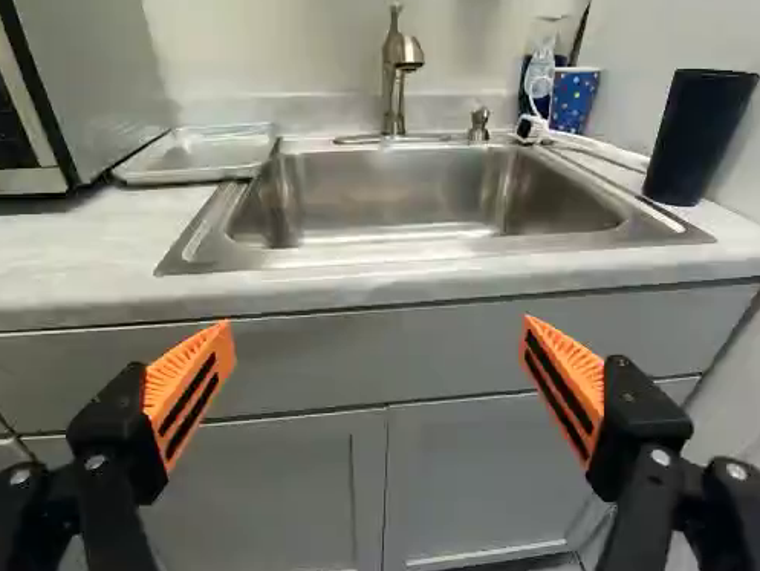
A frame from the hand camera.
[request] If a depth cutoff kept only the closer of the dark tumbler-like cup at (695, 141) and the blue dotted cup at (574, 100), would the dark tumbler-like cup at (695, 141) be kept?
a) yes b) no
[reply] a
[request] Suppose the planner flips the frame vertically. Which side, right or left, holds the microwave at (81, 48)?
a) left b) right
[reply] a
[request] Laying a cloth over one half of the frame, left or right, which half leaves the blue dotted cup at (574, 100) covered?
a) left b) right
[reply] b
